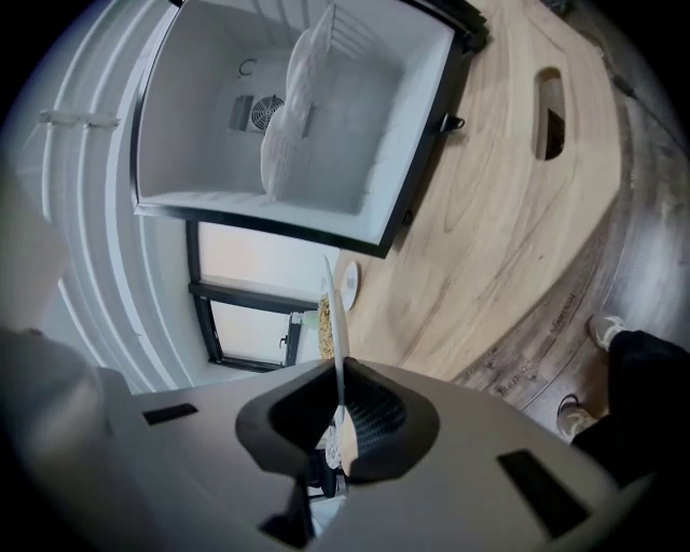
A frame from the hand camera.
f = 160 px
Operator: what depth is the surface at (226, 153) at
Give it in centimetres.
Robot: 27.9cm
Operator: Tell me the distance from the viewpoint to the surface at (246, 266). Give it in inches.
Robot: 42.1in
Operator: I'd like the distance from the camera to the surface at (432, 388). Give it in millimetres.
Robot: 64mm
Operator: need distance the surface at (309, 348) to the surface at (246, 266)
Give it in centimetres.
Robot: 92.8cm
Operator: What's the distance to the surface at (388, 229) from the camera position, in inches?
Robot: 8.9in
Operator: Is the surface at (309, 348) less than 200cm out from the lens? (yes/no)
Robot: yes
